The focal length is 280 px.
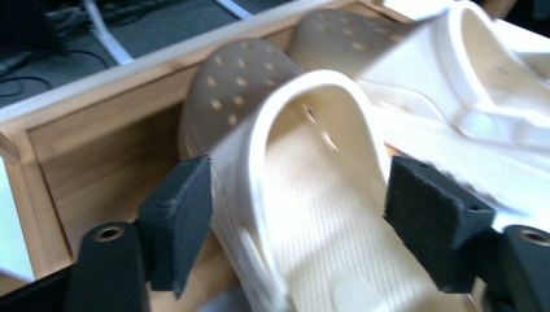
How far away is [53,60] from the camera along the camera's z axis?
1540 mm

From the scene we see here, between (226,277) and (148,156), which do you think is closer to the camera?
(226,277)

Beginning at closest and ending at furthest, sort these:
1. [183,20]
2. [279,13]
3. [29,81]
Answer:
[279,13], [29,81], [183,20]

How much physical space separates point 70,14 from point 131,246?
2125 mm

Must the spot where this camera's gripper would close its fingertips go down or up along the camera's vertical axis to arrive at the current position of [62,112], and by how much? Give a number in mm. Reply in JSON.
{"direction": "up", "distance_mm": 47}

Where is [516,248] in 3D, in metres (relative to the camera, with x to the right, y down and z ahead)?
(0.049, 0.019, 0.056)

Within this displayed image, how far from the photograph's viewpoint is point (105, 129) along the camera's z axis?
245mm

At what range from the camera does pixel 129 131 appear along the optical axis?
0.245 m

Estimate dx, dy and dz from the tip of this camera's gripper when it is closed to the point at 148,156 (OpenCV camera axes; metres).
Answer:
(-0.113, -0.007, 0.117)

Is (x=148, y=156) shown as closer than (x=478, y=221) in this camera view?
No

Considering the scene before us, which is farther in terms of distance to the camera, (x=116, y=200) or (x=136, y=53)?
(x=136, y=53)

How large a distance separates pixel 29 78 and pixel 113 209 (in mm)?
1766

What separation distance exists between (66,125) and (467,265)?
0.296m

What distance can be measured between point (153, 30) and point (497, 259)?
2.036m

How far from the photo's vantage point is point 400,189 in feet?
0.305

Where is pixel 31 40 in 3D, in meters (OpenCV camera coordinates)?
(-1.130, -0.534, 1.299)

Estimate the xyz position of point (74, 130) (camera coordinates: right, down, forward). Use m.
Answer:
(-0.174, -0.022, 0.243)

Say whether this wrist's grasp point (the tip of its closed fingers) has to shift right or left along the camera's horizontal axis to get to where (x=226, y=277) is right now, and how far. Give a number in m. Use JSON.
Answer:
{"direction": "left", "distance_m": 0.040}

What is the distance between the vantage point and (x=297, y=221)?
0.645 feet

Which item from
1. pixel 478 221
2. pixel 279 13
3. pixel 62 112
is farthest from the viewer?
pixel 279 13

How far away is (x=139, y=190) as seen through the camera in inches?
8.33

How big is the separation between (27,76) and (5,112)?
1.634 metres

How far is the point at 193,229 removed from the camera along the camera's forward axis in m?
0.082

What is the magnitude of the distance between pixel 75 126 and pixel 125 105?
4.4 cm

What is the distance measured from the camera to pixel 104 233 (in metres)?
0.066

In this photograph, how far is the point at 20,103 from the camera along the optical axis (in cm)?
27.8

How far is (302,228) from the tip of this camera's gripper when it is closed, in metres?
0.092
